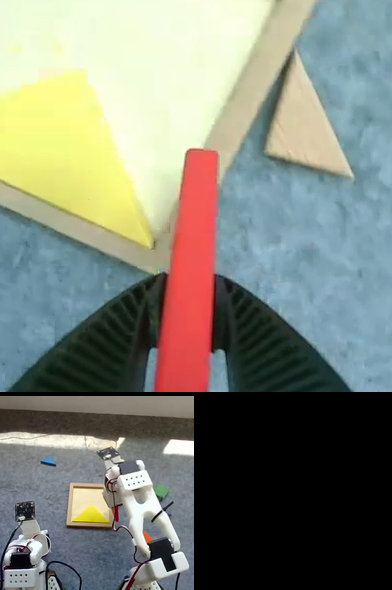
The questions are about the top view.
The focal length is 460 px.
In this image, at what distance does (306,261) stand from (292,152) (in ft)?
0.167

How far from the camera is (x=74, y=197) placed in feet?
0.564

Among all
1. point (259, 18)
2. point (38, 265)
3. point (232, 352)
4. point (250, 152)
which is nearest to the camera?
point (232, 352)

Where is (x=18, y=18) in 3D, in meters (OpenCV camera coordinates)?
(-0.058, -0.058, 0.156)

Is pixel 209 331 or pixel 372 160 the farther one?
pixel 372 160

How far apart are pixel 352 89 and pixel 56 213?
11.6cm

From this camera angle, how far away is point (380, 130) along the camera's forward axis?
6.48 inches

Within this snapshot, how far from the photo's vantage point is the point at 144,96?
16.3 centimetres

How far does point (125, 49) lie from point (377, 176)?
10.2 centimetres

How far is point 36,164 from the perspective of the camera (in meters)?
0.168

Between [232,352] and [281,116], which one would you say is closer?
[232,352]

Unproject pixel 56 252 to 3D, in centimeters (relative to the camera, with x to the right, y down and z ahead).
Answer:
(-5.7, 2.3, 19.2)

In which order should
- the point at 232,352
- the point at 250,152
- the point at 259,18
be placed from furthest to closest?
the point at 250,152, the point at 259,18, the point at 232,352

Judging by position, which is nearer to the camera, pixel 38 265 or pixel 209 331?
pixel 209 331

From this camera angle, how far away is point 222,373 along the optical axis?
21.2 cm

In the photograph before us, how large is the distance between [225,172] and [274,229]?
31 millimetres

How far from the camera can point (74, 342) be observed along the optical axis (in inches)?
3.76

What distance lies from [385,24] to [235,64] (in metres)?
0.050

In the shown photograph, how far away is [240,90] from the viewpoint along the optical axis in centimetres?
15.4

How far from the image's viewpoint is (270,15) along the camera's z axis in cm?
15.0

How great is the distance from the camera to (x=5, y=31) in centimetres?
15.8

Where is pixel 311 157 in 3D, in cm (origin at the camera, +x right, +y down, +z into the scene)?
(4.0, -1.3, 16.1)

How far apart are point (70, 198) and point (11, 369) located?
0.099 meters
